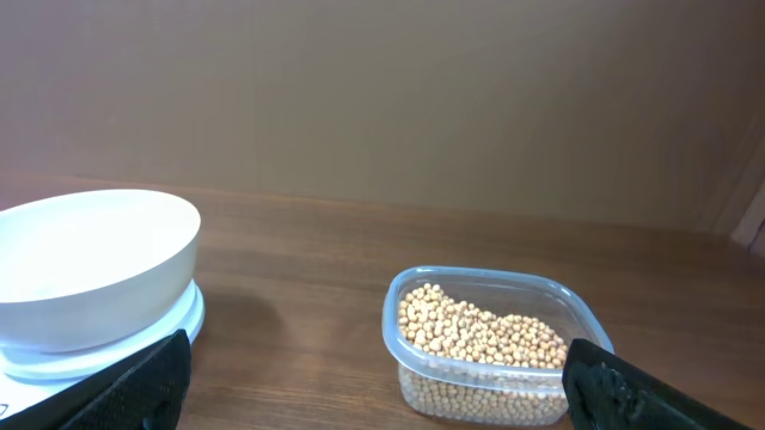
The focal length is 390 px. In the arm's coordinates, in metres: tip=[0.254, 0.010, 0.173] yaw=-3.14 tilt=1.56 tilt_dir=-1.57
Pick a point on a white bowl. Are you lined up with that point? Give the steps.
White bowl: at (99, 245)
Going straight down, the gripper lands: below the image
Error right in the image ≈ -0.257 m
Error up in the image ≈ 0.241 m
Image right, in the arm's axes = (cos(yaw), sin(yaw)) = (cos(-3.14), sin(-3.14)) = (-1.000, -0.002)
Image up, in the arm's axes = (-sin(yaw), cos(yaw)) = (0.002, -1.000)
Move = error right · image right + error up · image up = -0.257 · (-1.000, -0.002) + 0.241 · (0.002, -1.000) = (0.257, -0.240) m
Target = tip + move = (0.254, 0.010) + (0.257, -0.240) = (0.511, -0.230) m
Length of the move = √(0.257² + (-0.240)²) = 0.352 m
Lined up (within 0.02 m)? 0.352 ≥ 0.02, so no
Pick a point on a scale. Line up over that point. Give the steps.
Scale: at (38, 374)
Going straight down, the gripper lands: below the image
Error right in the image ≈ -0.219 m
Error up in the image ≈ 0.114 m
Image right, in the arm's axes = (cos(yaw), sin(yaw)) = (cos(-3.14), sin(-3.14)) = (-1.000, -0.002)
Image up, in the arm's axes = (-sin(yaw), cos(yaw)) = (0.002, -1.000)
Move = error right · image right + error up · image up = -0.219 · (-1.000, -0.002) + 0.114 · (0.002, -1.000) = (0.219, -0.114) m
Target = tip + move = (0.254, 0.010) + (0.219, -0.114) = (0.473, -0.104) m
Length of the move = √(0.219² + (-0.114)²) = 0.247 m
Lined up to begin with (within 0.02 m)? 0.247 ≥ 0.02, so no
